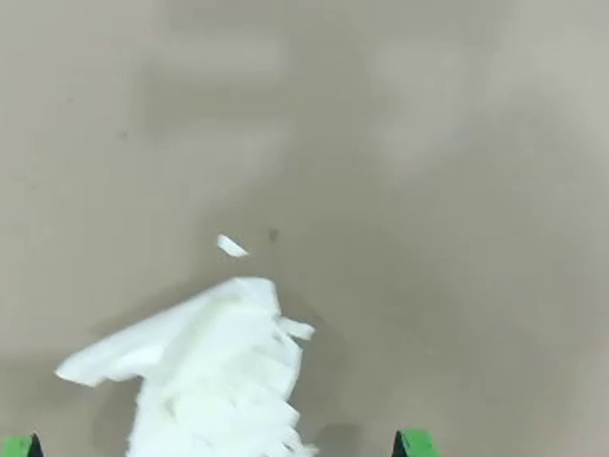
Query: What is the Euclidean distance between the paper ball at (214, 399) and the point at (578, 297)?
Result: 97 millimeters.
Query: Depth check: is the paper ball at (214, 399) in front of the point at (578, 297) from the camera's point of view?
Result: Yes.
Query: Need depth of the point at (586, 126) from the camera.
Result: 140 millimeters.
